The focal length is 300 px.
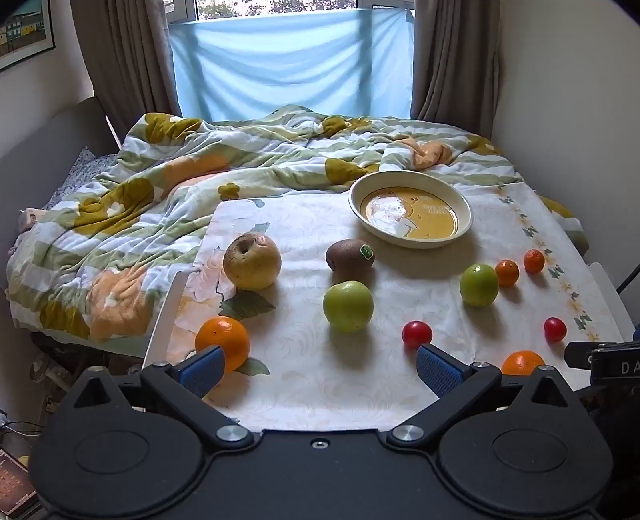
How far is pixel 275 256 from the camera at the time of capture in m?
0.35

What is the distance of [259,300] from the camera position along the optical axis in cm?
36.2

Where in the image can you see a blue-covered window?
[292,60]

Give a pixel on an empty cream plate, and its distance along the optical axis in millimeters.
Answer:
(464,208), 433 millimeters

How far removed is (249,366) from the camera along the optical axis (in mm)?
303

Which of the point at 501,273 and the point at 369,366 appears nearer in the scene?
the point at 369,366

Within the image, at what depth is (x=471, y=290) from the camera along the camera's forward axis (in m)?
0.32

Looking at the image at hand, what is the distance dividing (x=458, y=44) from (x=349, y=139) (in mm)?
832

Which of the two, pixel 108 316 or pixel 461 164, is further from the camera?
pixel 461 164

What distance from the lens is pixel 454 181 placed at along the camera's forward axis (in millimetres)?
898

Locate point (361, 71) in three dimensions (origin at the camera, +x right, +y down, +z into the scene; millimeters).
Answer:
(219, -1117, 1306)

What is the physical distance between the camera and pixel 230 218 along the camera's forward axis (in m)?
0.48

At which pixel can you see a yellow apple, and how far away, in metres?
[252,262], 0.330 metres

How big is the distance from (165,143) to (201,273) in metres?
0.88

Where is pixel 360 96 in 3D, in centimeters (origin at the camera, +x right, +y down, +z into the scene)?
(21.9, -101.2, 141.3)

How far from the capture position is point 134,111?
45.47 inches

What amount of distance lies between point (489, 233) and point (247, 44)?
1.51 meters

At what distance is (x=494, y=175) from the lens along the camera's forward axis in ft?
2.92

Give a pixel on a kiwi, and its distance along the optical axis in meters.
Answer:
[350,256], 0.356 meters

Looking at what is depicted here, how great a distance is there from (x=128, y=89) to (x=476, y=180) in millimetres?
1654

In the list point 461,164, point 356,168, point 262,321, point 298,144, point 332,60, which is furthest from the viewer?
point 332,60

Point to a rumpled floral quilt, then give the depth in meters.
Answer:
(119, 208), 0.827 meters
